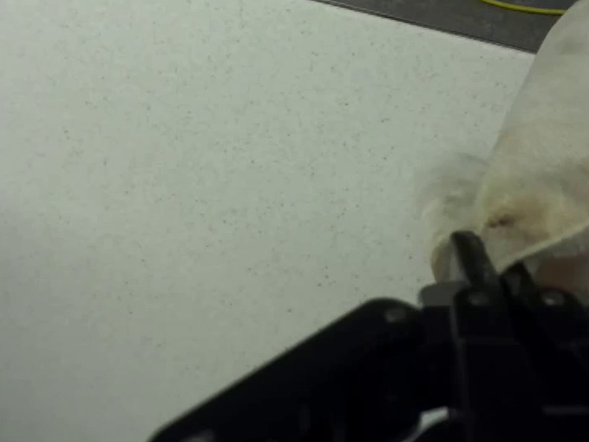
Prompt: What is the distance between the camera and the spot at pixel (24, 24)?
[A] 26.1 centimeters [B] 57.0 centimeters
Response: B

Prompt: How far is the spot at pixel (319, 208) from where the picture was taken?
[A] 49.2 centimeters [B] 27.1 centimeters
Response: A

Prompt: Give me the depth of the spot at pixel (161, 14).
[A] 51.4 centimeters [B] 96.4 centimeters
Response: A

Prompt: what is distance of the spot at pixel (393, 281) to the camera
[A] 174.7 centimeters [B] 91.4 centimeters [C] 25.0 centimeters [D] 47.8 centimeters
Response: D

